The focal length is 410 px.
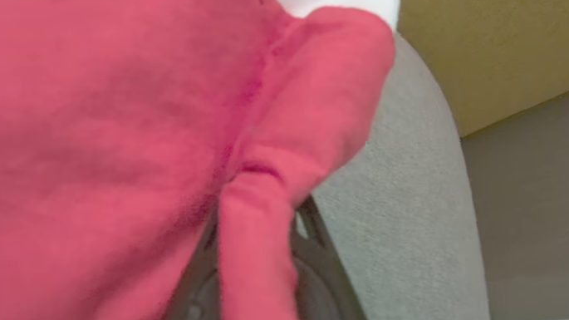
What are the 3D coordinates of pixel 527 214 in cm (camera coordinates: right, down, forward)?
(28.1, 6.3, 48.8)

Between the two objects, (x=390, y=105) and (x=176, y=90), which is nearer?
(x=176, y=90)

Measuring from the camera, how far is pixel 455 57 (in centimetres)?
41.1

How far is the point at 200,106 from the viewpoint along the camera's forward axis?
148 millimetres

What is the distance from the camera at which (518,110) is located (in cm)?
48.2

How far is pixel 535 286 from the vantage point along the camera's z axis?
469mm

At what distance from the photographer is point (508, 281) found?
0.486 m

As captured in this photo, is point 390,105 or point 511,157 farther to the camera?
point 511,157

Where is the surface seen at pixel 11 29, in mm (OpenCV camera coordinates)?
(-88, -42, 125)

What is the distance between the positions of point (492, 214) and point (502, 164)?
6.4 centimetres

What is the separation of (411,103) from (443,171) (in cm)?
5.4

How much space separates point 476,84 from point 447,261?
26.1cm

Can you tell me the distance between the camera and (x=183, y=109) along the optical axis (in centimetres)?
14.5

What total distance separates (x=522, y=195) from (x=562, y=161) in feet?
0.186

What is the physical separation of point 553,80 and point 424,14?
16.8cm

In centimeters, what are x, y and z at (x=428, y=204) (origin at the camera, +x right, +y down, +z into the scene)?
(9.0, 2.8, 26.2)

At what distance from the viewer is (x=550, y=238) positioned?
1.514 ft

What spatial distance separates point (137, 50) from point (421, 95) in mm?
239

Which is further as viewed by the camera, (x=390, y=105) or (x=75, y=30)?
(x=390, y=105)

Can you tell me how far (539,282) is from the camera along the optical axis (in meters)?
0.462

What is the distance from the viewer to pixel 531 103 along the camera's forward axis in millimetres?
470

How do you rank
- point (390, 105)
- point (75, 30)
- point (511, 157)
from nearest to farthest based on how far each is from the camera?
point (75, 30)
point (390, 105)
point (511, 157)

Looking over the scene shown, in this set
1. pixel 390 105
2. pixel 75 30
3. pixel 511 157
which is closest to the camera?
pixel 75 30
